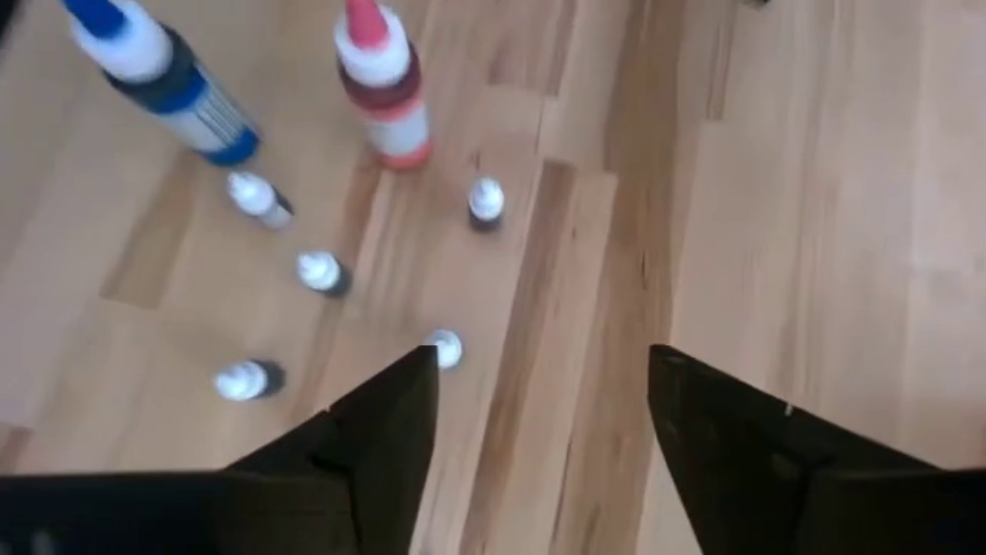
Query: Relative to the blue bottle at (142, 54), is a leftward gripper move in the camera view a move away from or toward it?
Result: toward
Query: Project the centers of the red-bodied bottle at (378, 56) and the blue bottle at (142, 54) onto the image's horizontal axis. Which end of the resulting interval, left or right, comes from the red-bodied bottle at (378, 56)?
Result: right
